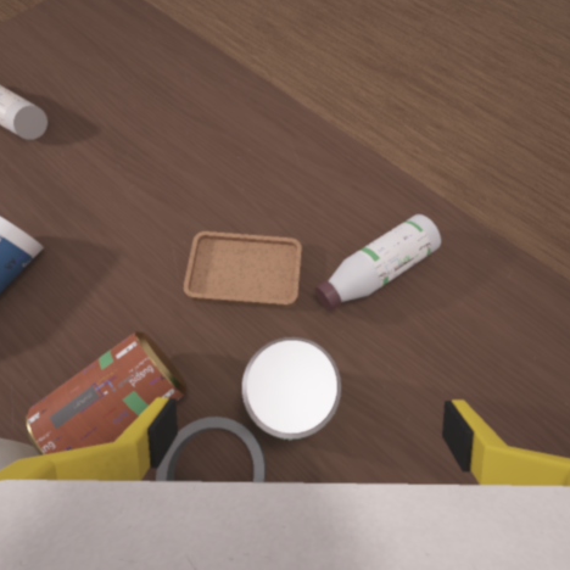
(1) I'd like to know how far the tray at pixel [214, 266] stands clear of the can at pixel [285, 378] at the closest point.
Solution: about 60 millimetres
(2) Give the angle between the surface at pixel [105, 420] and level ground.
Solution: about 35°
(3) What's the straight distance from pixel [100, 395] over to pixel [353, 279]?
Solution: about 250 millimetres
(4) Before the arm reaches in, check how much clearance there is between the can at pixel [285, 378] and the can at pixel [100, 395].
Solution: about 60 millimetres
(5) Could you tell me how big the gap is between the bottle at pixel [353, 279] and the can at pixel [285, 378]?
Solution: about 59 millimetres
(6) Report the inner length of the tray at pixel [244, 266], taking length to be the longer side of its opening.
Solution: about 114 millimetres
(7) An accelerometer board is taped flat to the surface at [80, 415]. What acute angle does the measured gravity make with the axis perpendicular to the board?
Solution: about 12°
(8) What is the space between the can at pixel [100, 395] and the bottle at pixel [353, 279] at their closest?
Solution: about 159 millimetres
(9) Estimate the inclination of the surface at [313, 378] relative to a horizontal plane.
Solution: about 0°
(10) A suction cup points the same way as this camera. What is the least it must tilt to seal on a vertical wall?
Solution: about 68°
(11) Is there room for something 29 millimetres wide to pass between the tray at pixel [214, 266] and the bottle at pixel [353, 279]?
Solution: no
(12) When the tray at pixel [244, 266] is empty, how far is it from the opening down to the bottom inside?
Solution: about 9 millimetres
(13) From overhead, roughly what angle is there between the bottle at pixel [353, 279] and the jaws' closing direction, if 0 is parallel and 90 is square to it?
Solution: about 35°
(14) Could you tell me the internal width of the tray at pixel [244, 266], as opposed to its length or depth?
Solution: about 71 millimetres
